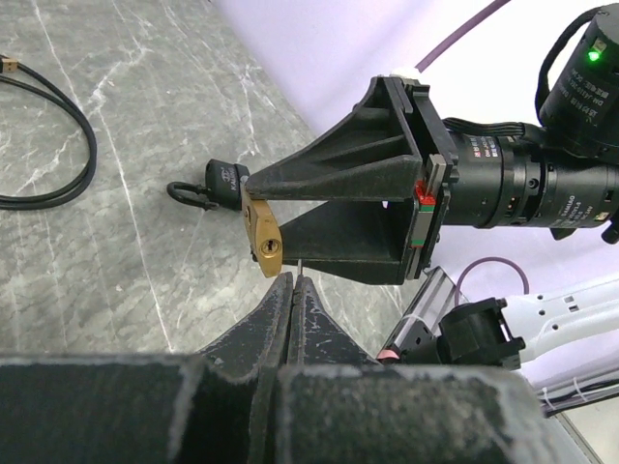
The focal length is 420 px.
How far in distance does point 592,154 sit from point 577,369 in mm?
644

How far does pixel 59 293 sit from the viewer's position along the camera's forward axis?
31.8cm

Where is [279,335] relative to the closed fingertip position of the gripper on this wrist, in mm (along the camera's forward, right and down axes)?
(-60, -2, 4)

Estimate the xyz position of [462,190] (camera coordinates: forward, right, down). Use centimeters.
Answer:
(22.4, 8.3, -2.2)

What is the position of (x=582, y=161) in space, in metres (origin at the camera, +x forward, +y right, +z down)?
(0.225, 0.150, -0.038)

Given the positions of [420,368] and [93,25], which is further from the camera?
[93,25]

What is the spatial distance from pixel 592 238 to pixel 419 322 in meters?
0.31

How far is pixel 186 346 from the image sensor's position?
36.2cm

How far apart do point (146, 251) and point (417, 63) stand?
540 millimetres

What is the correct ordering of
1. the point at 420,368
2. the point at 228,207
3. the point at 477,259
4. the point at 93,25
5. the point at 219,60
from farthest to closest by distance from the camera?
the point at 477,259
the point at 219,60
the point at 93,25
the point at 228,207
the point at 420,368

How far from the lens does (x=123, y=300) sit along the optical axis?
1.142ft

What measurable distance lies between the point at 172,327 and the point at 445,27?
60.3 cm

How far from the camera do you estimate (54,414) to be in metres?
0.03

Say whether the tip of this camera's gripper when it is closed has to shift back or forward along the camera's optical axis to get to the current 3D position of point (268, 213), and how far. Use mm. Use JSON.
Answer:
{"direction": "forward", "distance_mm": 43}

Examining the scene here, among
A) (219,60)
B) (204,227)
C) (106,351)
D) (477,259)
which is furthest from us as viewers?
(477,259)

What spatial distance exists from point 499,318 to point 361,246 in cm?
28.8

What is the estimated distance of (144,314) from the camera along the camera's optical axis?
1.160ft

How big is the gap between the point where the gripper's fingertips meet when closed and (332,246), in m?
0.08

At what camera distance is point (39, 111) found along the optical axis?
397 mm

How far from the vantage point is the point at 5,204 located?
32.5cm

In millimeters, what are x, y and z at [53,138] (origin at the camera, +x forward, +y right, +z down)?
(391, -239, -87)

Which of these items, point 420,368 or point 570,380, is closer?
point 420,368

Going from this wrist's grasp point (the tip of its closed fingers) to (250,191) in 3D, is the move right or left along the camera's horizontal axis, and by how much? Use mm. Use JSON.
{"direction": "left", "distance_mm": 23}

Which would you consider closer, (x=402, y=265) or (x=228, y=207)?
(x=402, y=265)

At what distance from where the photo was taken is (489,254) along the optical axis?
28.90 inches

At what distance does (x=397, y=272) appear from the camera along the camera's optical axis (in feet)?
0.76

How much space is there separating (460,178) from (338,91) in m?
0.60
